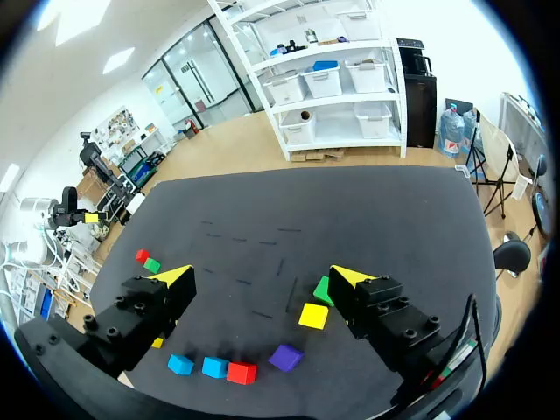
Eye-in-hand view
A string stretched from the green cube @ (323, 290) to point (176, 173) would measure 2.92 meters.
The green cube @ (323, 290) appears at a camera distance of 0.22 meters.
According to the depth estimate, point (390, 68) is 0.90 meters from the camera.
